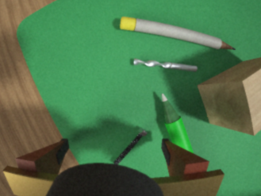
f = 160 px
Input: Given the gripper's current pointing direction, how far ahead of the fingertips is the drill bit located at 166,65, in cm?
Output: 2.4 centimetres.
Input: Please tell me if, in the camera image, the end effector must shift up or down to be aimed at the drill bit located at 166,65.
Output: Up.
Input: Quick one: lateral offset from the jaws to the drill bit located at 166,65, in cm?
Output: Right 4.5 centimetres.
